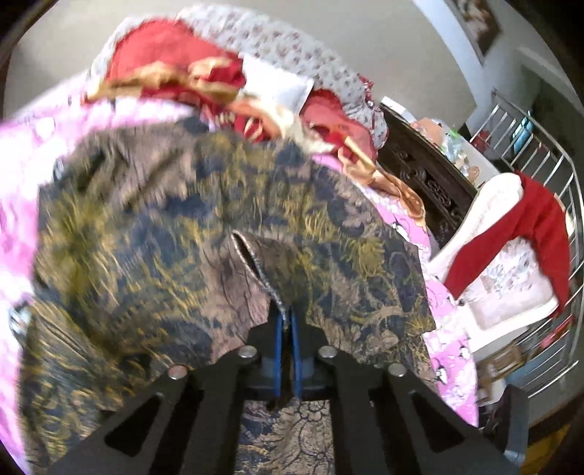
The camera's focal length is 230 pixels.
Q: I'm trying to figure out if the surface at x=377, y=127 or the surface at x=280, y=59 is closer to the camera. Which? Use a full sentence.
A: Of the surface at x=377, y=127 and the surface at x=280, y=59, the camera is closer to the surface at x=280, y=59.
Q: I'm trying to figure out if the surface at x=431, y=327 or the surface at x=162, y=114 is closer to the camera. Which? Use a full sentence.
A: Of the surface at x=431, y=327 and the surface at x=162, y=114, the camera is closer to the surface at x=162, y=114.
Q: I'm trying to figure out if the surface at x=152, y=165 or the surface at x=425, y=328 is closer to the camera. Which? Use a full sentence.
A: Of the surface at x=152, y=165 and the surface at x=425, y=328, the camera is closer to the surface at x=152, y=165.
Q: Quick one: depth of the surface at x=238, y=158? No need to be exact. Use a full sentence.
A: In camera coordinates, the surface at x=238, y=158 has a depth of 217 millimeters.
